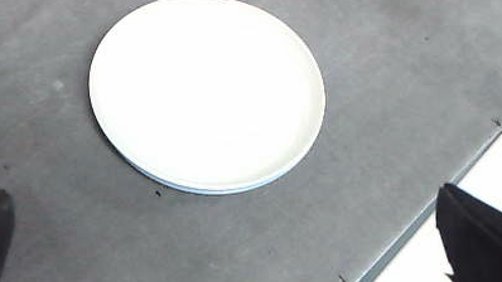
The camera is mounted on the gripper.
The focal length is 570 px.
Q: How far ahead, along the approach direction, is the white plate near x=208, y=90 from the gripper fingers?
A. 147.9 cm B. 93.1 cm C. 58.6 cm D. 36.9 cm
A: D
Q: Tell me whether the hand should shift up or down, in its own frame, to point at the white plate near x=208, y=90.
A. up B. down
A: B
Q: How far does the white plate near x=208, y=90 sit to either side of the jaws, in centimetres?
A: 1.8 cm to the left.
